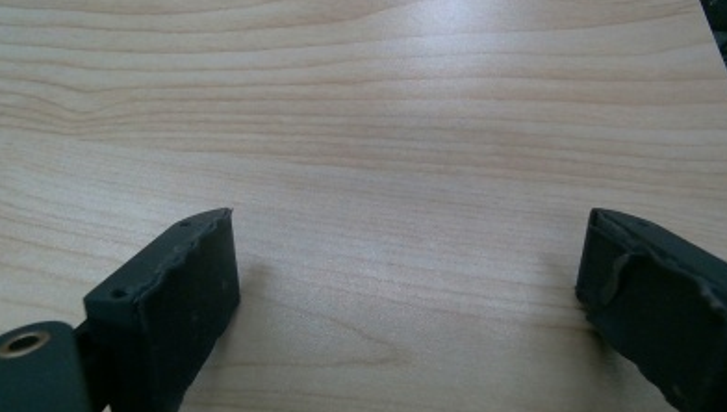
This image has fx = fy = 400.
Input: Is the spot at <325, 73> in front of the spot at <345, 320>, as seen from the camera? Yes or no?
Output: No.
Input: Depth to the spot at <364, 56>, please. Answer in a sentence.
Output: The z-distance from the camera to the spot at <364, 56> is 13.9 cm.
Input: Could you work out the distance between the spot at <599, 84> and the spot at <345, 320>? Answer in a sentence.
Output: The direct distance between the spot at <599, 84> and the spot at <345, 320> works out to 11.2 cm.
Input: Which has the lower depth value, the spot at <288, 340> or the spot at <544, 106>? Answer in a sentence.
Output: For the spot at <288, 340> versus the spot at <544, 106>, closer to the camera is the spot at <288, 340>.
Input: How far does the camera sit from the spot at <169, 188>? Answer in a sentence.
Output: The picture puts the spot at <169, 188> at a depth of 11.6 cm.
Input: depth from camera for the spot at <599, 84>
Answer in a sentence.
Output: Looking through the camera, the spot at <599, 84> is about 13.1 cm away.
